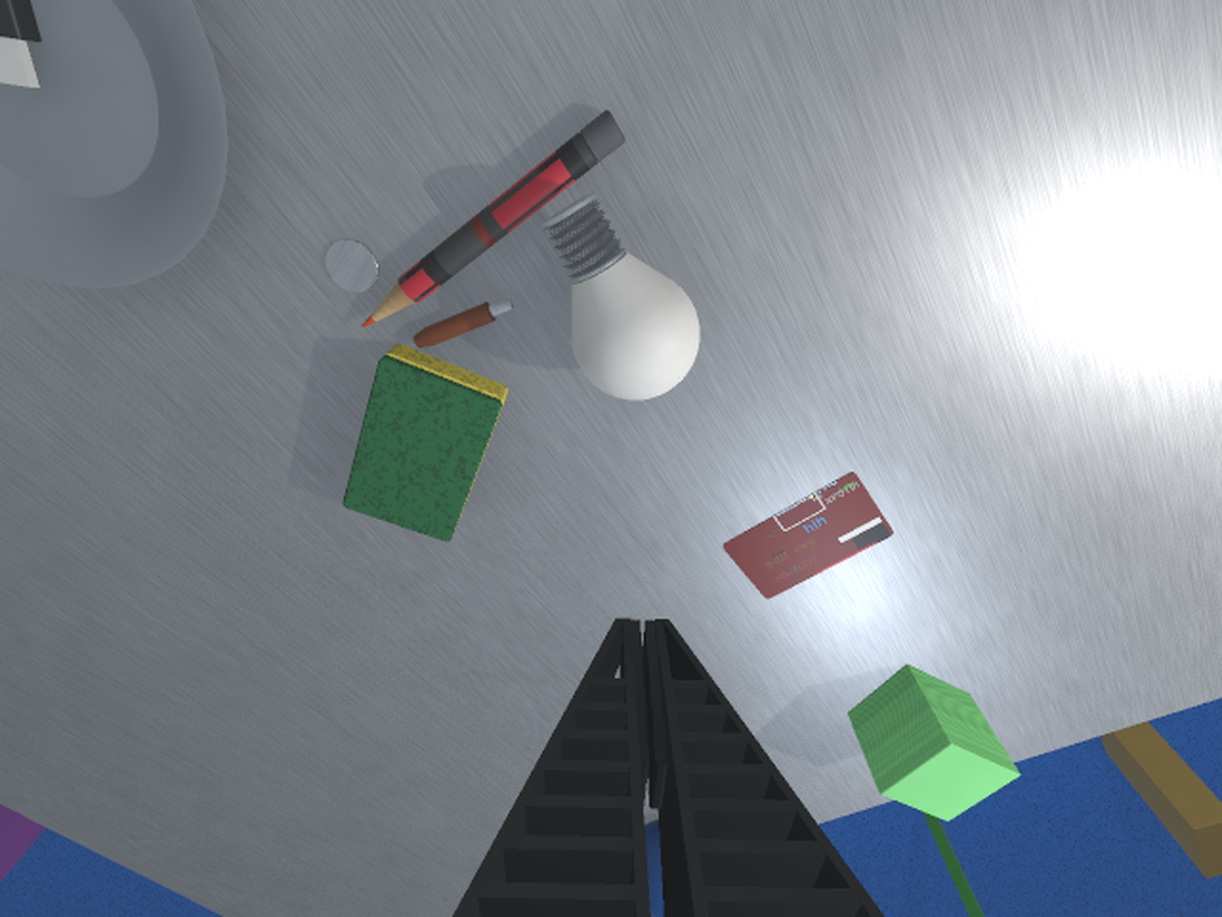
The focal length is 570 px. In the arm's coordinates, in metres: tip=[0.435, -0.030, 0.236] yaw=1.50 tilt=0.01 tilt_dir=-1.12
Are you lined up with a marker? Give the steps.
Marker: at (505, 214)
Where the gripper would land: (629, 386)
Offset right in the picture ≈ -0.055 m
Offset up in the picture ≈ 0.059 m
Picture right, in the arm's axes = (cos(yaw), sin(yaw)) = (cos(1.50), sin(1.50)) = (0.071, 0.997)
Picture up, in the arm's axes = (-sin(yaw), cos(yaw)) = (-0.997, 0.071)
Move = offset right × picture right + offset up × picture up = -0.055 × (0.071, 0.997) + 0.059 × (-0.997, 0.071) = (-0.063, -0.051) m
Target = tip + move = (0.435, -0.030) + (-0.063, -0.051) = (0.372, -0.081) m
Distance to move = √((-0.063)² + (-0.051)²) = 0.081 m
Lined up (within 0.02 m)? 0.081 ≥ 0.02, so no
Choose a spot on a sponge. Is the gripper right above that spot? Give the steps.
Sponge: at (422, 442)
Where the gripper would land: (629, 386)
Offset right in the picture ≈ -0.099 m
Offset up in the picture ≈ -0.045 m
Picture right, in the arm's axes = (cos(yaw), sin(yaw)) = (cos(1.50), sin(1.50)) = (0.071, 0.997)
Picture up, in the arm's axes = (-sin(yaw), cos(yaw)) = (-0.997, 0.071)
Move = offset right × picture right + offset up × picture up = -0.099 × (0.071, 0.997) + (-0.045) × (-0.997, 0.071) = (0.038, -0.102) m
Target = tip + move = (0.435, -0.030) + (0.038, -0.102) = (0.473, -0.132) m
Distance to move = √(0.038² + (-0.102)²) = 0.109 m
Lined up (within 0.02 m)? 0.109 ≥ 0.02, so no
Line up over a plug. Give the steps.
Plug: at (461, 323)
Where the gripper would land: (629, 386)
Offset right in the picture ≈ -0.079 m
Offset up in the picture ≈ 0.010 m
Picture right, in the arm's axes = (cos(yaw), sin(yaw)) = (cos(1.50), sin(1.50)) = (0.071, 0.997)
Picture up, in the arm's axes = (-sin(yaw), cos(yaw)) = (-0.997, 0.071)
Move = offset right × picture right + offset up × picture up = -0.079 × (0.071, 0.997) + 0.010 × (-0.997, 0.071) = (-0.016, -0.078) m
Target = tip + move = (0.435, -0.030) + (-0.016, -0.078) = (0.419, -0.108) m
Distance to move = √((-0.016)² + (-0.078)²) = 0.080 m
Lined up to begin with (within 0.02 m)? 0.080 ≥ 0.02, so no
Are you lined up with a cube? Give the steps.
Cube: at (930, 744)
Where the gripper would land: (629, 386)
Offset right in the picture ≈ 0.197 m
Offset up in the picture ≈ -0.223 m
Picture right, in the arm's axes = (cos(yaw), sin(yaw)) = (cos(1.50), sin(1.50)) = (0.071, 0.997)
Picture up, in the arm's axes = (-sin(yaw), cos(yaw)) = (-0.997, 0.071)
Move = offset right × picture right + offset up × picture up = 0.197 × (0.071, 0.997) + (-0.223) × (-0.997, 0.071) = (0.236, 0.181) m
Target = tip + move = (0.435, -0.030) + (0.236, 0.181) = (0.671, 0.151) m
Distance to move = √(0.236² + 0.181²) = 0.297 m
Lined up (within 0.02 m)? 0.297 ≥ 0.02, so no
